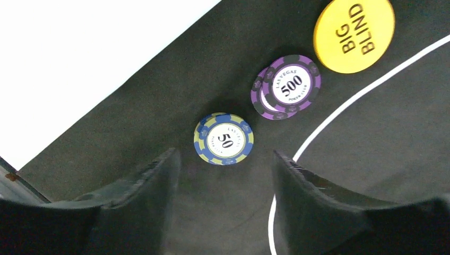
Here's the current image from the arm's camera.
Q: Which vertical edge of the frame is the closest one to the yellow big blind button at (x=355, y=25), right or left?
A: right
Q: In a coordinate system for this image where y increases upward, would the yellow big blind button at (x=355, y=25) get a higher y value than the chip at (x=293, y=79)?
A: yes
